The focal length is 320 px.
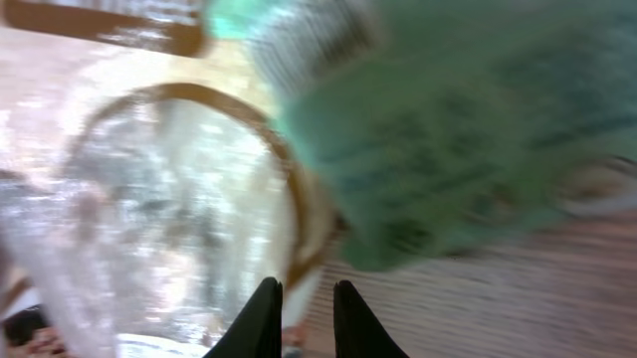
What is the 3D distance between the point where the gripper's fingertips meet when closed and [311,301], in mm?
32

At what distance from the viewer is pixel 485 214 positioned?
88 mm

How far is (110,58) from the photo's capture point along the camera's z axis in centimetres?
11.4

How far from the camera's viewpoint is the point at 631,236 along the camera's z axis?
0.251 feet

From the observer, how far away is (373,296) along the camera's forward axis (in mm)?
112

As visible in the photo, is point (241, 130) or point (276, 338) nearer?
point (276, 338)

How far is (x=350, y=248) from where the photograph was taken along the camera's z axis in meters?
0.11

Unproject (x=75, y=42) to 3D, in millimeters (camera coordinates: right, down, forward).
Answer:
(-88, -50, 117)

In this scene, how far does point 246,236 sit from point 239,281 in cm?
2.3

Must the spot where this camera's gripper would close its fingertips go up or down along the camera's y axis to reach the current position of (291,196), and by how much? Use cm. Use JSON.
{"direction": "up", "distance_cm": 2.8}

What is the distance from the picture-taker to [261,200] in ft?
0.38

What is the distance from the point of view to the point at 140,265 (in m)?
0.15

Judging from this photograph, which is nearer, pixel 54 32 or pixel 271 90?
pixel 271 90

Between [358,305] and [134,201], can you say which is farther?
[134,201]

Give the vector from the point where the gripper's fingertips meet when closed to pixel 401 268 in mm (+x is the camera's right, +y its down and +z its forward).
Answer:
(28, -6, 9)

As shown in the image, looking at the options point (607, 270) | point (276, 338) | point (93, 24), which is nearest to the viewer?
point (276, 338)

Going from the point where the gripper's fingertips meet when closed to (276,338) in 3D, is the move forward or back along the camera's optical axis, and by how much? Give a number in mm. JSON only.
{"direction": "back", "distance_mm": 35}

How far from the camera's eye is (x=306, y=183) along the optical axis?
10.6 centimetres

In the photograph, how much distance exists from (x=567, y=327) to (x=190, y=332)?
144 millimetres

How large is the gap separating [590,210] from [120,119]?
0.498 feet

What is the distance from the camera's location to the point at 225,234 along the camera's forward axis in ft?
0.41

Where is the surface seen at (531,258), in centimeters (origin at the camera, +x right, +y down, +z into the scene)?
(5.9, 2.2, 8.7)

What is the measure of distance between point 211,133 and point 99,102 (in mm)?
51

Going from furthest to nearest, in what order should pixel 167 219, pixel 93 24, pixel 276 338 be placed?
1. pixel 167 219
2. pixel 93 24
3. pixel 276 338

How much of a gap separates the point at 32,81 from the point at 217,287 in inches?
4.48

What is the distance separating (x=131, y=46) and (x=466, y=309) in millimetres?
140

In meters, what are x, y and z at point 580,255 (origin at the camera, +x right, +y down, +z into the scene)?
(0.068, 0.020, 0.082)
